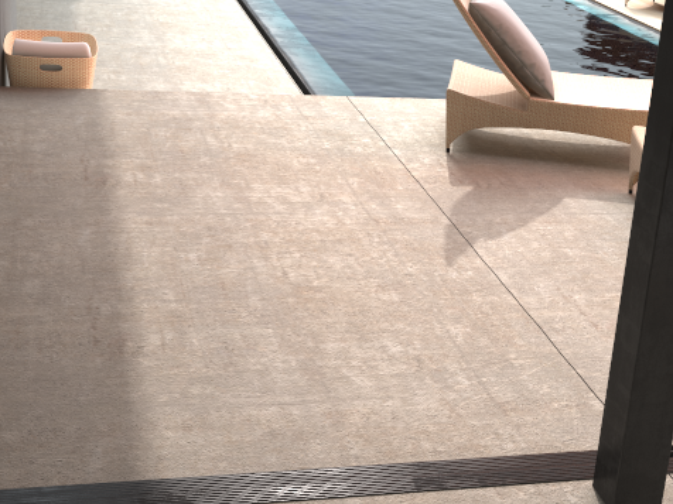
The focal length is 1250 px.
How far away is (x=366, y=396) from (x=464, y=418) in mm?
272

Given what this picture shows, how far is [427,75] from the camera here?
8602 millimetres

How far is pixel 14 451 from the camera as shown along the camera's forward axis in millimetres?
2982

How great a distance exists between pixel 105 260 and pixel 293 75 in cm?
448

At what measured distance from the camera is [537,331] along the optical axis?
12.5 ft

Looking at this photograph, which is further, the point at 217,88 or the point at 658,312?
the point at 217,88

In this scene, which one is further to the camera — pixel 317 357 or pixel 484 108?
pixel 484 108

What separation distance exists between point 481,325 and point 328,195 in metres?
1.29

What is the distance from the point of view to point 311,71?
845 centimetres

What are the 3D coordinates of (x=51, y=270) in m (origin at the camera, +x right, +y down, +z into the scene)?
(-0.88, 0.06, 4.03)

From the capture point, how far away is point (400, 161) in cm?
545

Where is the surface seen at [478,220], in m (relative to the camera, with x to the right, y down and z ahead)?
(0.54, -0.12, 4.76)

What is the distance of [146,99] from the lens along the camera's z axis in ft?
20.2

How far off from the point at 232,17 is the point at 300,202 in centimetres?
553

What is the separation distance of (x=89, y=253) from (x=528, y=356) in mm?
1499

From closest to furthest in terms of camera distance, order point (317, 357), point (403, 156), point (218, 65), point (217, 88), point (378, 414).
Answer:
1. point (378, 414)
2. point (317, 357)
3. point (403, 156)
4. point (217, 88)
5. point (218, 65)

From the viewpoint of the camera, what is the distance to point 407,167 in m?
5.37

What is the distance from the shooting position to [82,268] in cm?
406

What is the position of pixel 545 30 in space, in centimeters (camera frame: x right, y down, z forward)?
(181, -194, 1073)

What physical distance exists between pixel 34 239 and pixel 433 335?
1.42 m

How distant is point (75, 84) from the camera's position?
6.27m

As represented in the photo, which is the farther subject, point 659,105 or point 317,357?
point 317,357

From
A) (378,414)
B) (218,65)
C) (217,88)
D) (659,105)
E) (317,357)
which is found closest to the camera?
(659,105)
